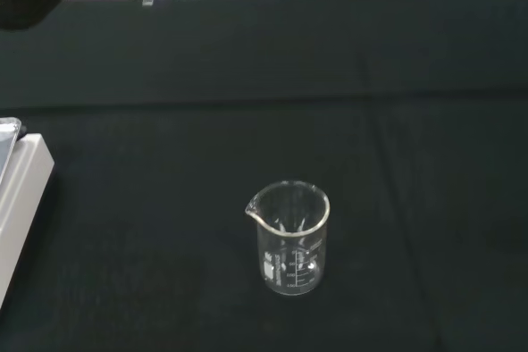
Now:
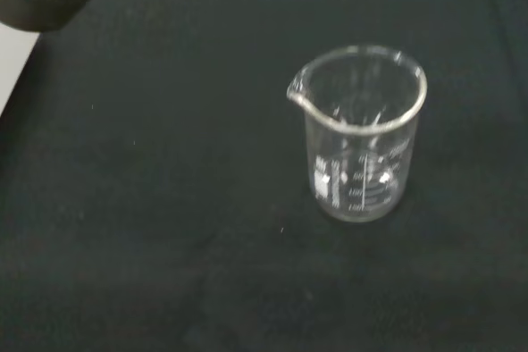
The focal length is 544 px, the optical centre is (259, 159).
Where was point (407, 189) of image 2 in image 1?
[325, 272]
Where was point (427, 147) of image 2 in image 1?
[337, 243]
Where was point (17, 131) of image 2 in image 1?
[42, 241]
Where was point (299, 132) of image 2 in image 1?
[251, 234]
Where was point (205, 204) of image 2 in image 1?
[188, 288]
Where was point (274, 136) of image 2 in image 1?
[234, 238]
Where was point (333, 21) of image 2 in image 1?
[271, 154]
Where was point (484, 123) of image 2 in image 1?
[374, 225]
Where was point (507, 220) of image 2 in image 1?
[389, 290]
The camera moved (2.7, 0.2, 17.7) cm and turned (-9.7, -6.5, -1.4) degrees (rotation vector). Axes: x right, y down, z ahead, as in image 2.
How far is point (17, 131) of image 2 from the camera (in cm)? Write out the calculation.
In image 1: (42, 241)
Lens distortion: small
Without the rotation = (42, 241) rotated by (9.7, 6.5, 1.4) degrees = (112, 143)
Shift in x = 112 − 17 = 95 px
Pixels from centre = 112 − 259 = -147 px
Depth = (focal length × move right − pixels from centre × move ahead) / shift = (544 × 2.7 − (-147) × 17.7) / 95 = (1468.8 − (-2601.9)) / 95 = 4070.7 / 95 = 42.8 cm
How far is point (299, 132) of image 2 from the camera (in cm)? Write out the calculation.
In image 1: (251, 234)
Lens distortion: small
Without the rotation = (251, 234) rotated by (9.7, 6.5, 1.4) degrees = (312, 142)
Shift in x = 312 − 299 = 13 px
Pixels from centre = 312 − 259 = 53 px
Depth = (focal length × move right − pixels from centre × move ahead) / shift = (544 × 2.7 − 53 × 17.7) / 13 = (1468.8 − 938.1) / 13 = 530.7 / 13 = 40.8 cm
